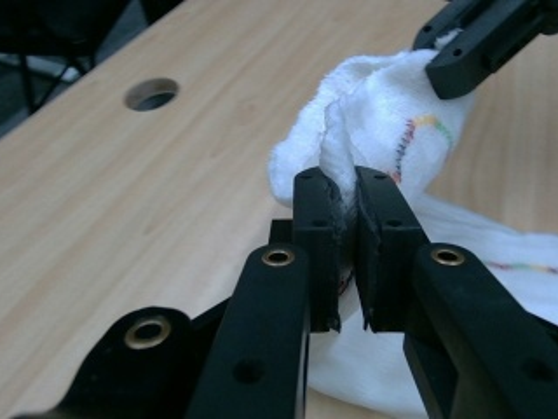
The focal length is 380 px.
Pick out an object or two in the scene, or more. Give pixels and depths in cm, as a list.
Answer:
- cloth (381, 123): 13.4 cm

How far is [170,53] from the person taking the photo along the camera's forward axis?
39.6 cm

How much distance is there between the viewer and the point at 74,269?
24.7 centimetres

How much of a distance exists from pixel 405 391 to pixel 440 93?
0.428 ft

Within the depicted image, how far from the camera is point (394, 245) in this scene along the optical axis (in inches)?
3.02

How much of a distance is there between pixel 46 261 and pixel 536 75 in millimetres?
400

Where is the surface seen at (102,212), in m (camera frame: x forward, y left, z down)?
(0.274, 0.122, 0.002)

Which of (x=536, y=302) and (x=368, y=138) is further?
(x=536, y=302)

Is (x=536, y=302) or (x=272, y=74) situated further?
(x=272, y=74)

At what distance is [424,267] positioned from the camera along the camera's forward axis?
69mm

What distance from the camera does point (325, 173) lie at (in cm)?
10.1

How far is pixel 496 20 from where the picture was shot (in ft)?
0.418

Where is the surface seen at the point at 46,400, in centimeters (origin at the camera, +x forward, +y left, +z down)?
(20.1, 11.6, 9.6)

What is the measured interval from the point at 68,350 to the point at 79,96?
0.809 ft

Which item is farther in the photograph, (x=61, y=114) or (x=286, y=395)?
(x=61, y=114)

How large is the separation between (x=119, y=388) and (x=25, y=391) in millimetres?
199

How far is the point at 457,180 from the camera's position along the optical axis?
0.247 metres

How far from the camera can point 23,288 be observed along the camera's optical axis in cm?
24.4
